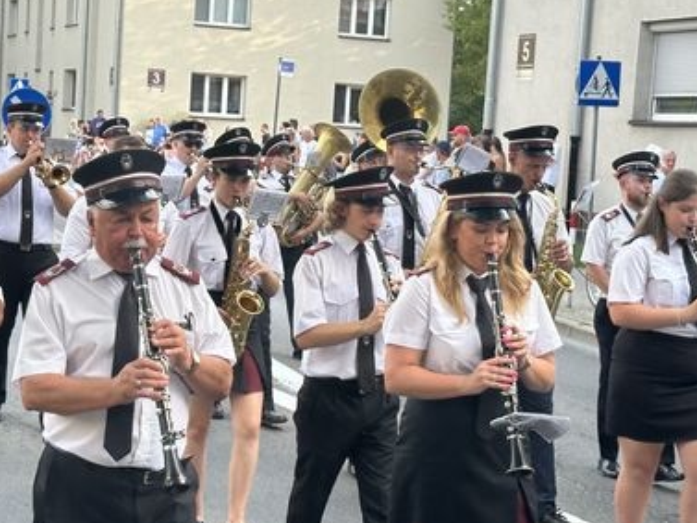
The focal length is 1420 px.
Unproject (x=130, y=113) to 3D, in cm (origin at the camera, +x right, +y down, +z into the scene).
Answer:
(-682, -463, 4410)

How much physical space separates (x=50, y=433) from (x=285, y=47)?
41470 mm

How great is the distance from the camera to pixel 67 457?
4401 mm

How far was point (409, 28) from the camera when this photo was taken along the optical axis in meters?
47.0

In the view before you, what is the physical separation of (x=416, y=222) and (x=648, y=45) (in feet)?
48.4

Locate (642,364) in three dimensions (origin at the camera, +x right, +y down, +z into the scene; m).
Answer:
(1.43, 0.50, 6.97)

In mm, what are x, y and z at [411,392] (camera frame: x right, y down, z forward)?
(218, 456, 4937)

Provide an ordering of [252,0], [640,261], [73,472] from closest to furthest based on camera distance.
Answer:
[73,472] → [640,261] → [252,0]

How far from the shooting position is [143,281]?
4.34 meters

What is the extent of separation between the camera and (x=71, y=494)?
4359 millimetres

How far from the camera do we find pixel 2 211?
1033cm

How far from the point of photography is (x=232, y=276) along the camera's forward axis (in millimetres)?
7775

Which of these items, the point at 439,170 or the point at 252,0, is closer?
the point at 439,170

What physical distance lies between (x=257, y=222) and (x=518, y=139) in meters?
1.59

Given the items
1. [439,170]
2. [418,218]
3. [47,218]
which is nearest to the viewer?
[418,218]

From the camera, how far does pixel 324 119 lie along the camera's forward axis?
151 ft

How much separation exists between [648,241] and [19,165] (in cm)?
495

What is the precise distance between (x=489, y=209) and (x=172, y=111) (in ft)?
130

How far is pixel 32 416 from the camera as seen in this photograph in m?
10.3

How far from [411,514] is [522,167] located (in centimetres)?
358

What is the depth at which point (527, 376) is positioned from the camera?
5030mm

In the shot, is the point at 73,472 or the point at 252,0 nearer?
the point at 73,472

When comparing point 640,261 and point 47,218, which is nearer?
point 640,261
